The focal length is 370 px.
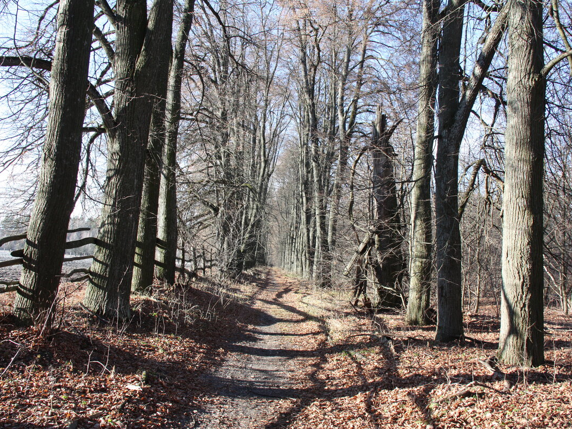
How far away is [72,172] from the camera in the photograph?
5.49 metres

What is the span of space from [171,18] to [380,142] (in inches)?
244

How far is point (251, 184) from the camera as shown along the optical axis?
16354mm

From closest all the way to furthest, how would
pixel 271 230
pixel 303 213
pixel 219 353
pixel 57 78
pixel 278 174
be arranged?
pixel 57 78
pixel 219 353
pixel 303 213
pixel 271 230
pixel 278 174

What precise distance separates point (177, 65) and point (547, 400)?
33.4 feet

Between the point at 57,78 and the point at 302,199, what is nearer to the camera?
the point at 57,78

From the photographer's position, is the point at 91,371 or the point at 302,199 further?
the point at 302,199

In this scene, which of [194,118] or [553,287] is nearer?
[194,118]

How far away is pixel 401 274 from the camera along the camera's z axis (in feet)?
35.6

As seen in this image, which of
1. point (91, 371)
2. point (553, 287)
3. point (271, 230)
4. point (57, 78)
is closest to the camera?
point (91, 371)

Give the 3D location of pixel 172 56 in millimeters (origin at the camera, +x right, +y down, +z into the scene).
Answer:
(-3033, -4245, 9935)

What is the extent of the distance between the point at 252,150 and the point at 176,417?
1982cm

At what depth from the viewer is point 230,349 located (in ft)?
24.3

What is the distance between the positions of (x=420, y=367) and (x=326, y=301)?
7214 millimetres

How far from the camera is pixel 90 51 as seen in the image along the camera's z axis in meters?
5.75

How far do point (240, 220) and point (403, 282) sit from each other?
35.6 ft

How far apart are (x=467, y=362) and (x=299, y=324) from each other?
5.56 metres

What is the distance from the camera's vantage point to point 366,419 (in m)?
4.26

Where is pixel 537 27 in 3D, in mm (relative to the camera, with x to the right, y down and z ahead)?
(3605, -2679, 5334)

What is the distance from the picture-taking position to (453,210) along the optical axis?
7.15 metres

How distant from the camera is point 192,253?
45.2 feet

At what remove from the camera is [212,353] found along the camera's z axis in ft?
22.4

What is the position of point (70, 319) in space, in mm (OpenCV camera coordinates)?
(-3379, 1644, 5804)
